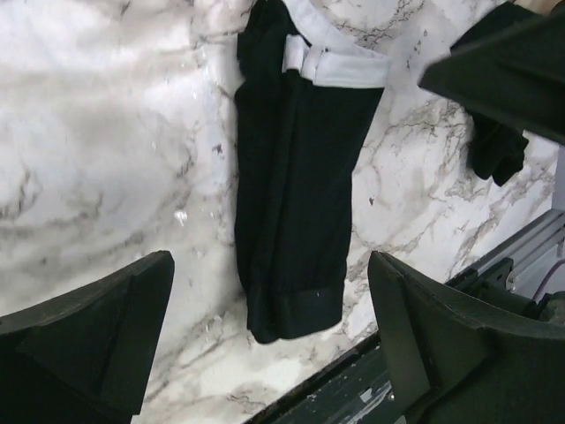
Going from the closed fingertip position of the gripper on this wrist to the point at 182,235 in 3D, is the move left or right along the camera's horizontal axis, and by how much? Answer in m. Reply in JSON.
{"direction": "left", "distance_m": 0.056}

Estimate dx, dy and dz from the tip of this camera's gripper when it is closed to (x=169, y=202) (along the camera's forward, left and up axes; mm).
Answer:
(51, 61, 27)

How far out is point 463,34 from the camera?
0.339 m

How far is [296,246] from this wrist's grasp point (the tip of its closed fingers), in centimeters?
7.8

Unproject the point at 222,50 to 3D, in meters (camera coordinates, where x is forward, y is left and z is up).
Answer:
(0.201, 0.037, 0.097)

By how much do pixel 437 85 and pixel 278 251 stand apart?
13.1 centimetres

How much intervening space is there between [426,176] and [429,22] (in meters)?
0.140

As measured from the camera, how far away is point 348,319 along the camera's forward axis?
322 mm

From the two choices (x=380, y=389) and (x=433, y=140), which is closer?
(x=433, y=140)

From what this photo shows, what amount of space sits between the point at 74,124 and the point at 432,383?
18.2 centimetres

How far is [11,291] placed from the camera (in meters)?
0.164

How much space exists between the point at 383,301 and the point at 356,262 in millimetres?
185

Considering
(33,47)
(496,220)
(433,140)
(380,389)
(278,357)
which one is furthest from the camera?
(496,220)

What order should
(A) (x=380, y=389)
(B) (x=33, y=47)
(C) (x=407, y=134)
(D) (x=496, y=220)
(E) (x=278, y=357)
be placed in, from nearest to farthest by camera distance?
(B) (x=33, y=47) → (E) (x=278, y=357) → (C) (x=407, y=134) → (A) (x=380, y=389) → (D) (x=496, y=220)

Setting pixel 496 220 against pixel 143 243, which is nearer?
pixel 143 243

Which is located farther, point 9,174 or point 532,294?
point 532,294

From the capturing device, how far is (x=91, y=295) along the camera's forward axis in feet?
0.305

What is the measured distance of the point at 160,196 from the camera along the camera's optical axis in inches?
7.76

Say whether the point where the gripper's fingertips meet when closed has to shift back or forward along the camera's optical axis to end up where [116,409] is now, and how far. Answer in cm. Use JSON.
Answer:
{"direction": "back", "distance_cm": 5.0}

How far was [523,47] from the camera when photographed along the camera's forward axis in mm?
158

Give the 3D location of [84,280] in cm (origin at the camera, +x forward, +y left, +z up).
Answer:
(18.2, 10.7, -3.4)

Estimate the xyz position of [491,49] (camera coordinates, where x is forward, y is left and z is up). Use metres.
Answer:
(0.165, -0.099, 0.080)

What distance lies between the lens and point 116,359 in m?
0.099

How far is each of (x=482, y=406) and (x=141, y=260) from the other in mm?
112

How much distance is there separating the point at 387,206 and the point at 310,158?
13.6 cm

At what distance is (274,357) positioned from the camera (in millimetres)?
276

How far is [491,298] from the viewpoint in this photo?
437mm
